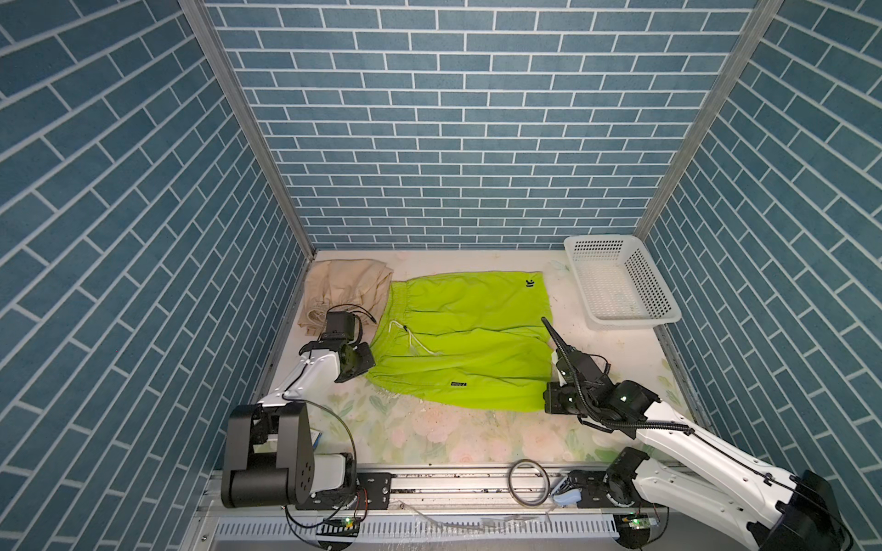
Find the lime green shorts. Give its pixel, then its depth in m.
(483, 339), 0.999 m
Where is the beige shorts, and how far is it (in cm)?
(347, 287), 109.3 cm
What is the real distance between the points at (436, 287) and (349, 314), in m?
0.400
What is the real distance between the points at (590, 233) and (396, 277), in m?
0.718
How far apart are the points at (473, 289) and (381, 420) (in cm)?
48.8
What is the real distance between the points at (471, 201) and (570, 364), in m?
0.674
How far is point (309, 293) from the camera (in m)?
1.086
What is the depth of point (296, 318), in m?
1.055
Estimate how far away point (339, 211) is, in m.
1.154
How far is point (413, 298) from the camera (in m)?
1.082
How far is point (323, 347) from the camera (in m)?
0.653
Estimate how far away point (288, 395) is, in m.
0.482
